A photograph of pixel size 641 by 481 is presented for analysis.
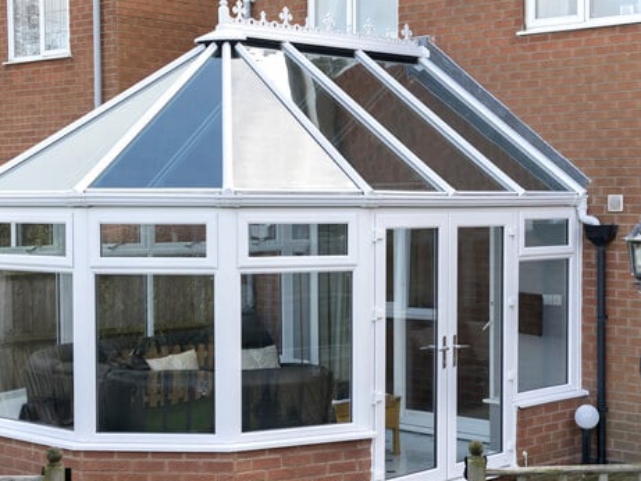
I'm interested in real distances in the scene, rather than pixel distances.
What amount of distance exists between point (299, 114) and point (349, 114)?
1.72 ft

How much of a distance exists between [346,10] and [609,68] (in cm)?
300

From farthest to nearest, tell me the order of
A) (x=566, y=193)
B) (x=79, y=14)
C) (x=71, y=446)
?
(x=79, y=14) → (x=566, y=193) → (x=71, y=446)

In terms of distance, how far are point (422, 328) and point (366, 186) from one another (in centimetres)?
121

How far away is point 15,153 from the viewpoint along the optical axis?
1407cm

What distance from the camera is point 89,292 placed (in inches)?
311

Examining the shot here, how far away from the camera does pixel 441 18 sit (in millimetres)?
10968

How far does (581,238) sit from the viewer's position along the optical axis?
992cm

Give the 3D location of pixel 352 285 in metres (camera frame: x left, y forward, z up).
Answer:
(-0.22, 8.16, -0.32)

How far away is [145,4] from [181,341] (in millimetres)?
6357

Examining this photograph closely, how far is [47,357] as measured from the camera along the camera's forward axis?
8.33m

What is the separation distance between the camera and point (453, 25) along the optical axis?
10.9 meters

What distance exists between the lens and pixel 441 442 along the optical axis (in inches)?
343

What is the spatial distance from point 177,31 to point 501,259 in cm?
599

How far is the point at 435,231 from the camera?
8.66 m

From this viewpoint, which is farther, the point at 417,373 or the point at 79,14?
the point at 79,14

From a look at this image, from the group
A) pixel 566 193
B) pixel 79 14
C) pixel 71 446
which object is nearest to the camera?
pixel 71 446

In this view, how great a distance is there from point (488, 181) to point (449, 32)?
229 centimetres

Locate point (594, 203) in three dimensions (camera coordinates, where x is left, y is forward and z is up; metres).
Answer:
(-2.35, 9.92, 0.32)

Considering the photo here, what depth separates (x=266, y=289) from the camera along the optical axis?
7.97m

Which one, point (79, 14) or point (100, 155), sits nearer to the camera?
point (100, 155)

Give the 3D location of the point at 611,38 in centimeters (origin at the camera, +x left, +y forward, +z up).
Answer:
(-245, 976, 171)

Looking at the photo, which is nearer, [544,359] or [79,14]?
[544,359]
